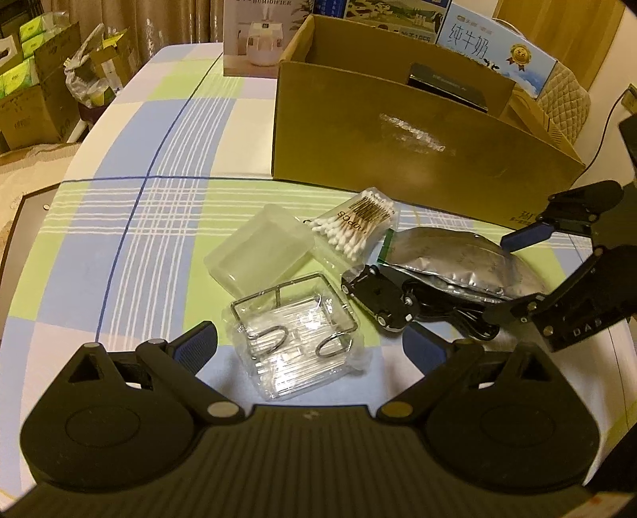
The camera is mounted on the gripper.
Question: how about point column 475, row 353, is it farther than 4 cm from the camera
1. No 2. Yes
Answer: 2.

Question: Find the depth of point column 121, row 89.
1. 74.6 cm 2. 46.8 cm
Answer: 1.

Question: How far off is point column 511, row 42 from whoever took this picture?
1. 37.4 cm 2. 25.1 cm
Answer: 1.

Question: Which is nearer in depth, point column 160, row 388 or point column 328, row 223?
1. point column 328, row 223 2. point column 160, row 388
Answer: 2.

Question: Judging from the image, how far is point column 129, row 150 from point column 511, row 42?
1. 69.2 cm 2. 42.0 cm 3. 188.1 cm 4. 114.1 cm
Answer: 1.

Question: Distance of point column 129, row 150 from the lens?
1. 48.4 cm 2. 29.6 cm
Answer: 2.

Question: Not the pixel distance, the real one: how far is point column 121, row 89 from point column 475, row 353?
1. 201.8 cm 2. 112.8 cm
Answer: 2.

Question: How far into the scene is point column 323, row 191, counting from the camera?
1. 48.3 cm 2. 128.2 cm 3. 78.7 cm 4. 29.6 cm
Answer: 4.

